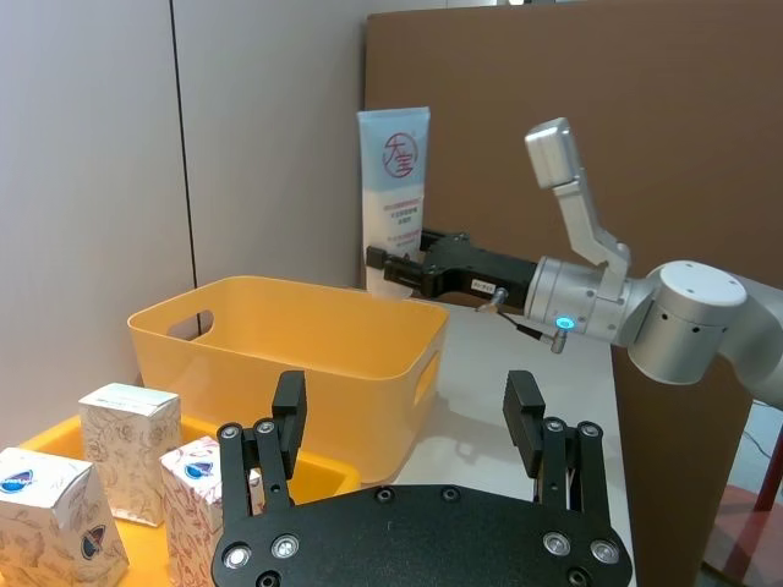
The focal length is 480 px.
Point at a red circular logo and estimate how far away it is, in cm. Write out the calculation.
Pixel: (400, 149)
Opposite edges: (400, 132), (400, 176)
Span in the image = 176 - 132 = 44 px
Physical span ≈ 3.7 cm
Depth = focal length * physical span / span in the image = 480 * 3.7 / 44 = 40.4 cm
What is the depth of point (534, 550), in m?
0.120
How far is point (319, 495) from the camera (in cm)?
35.8
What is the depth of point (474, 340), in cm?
77.0
